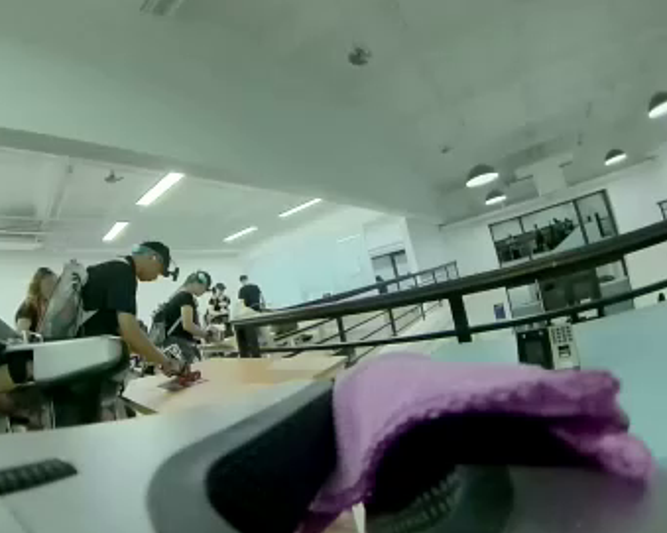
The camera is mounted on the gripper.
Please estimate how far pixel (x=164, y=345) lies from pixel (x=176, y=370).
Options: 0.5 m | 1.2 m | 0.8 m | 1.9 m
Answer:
1.2 m
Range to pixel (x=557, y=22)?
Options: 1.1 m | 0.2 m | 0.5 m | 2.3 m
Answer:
2.3 m
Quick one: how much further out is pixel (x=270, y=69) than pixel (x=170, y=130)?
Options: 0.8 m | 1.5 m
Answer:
0.8 m
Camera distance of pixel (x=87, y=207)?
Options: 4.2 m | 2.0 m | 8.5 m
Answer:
4.2 m
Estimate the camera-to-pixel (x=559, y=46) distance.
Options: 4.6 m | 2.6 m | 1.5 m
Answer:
2.6 m
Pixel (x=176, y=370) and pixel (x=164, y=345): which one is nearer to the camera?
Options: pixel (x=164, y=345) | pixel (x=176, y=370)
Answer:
pixel (x=176, y=370)
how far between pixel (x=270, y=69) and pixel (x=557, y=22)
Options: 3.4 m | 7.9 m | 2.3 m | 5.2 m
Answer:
3.4 m
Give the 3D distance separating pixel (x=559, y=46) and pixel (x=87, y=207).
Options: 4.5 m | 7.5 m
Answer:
7.5 m
